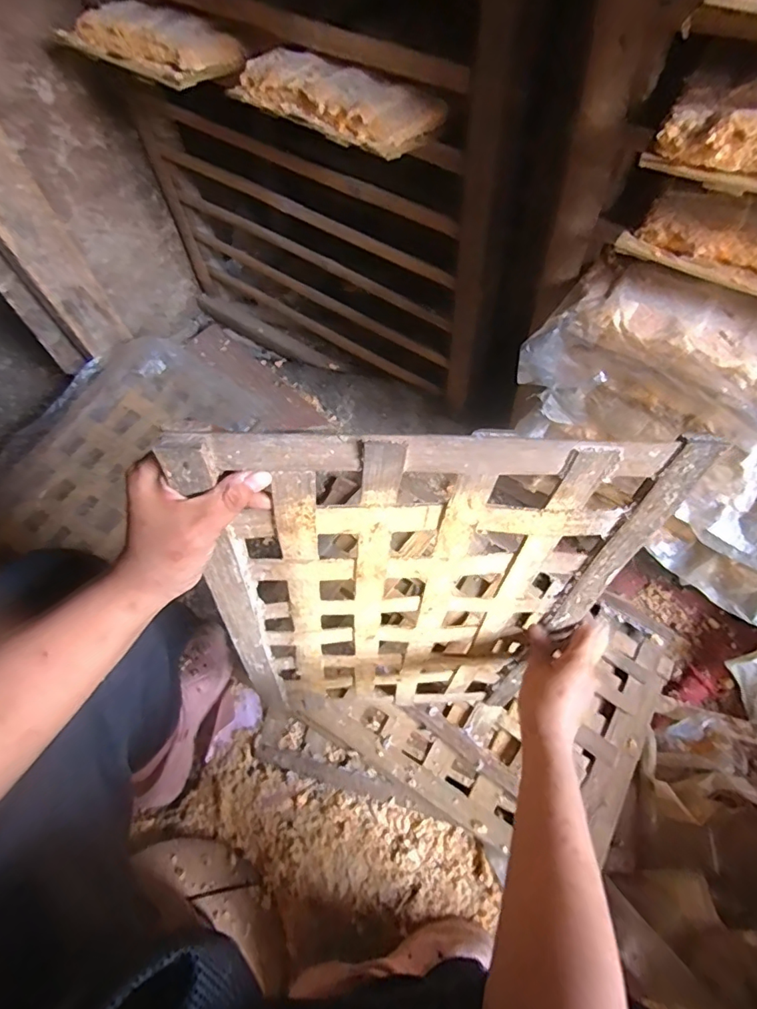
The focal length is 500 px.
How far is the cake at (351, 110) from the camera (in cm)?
56.0
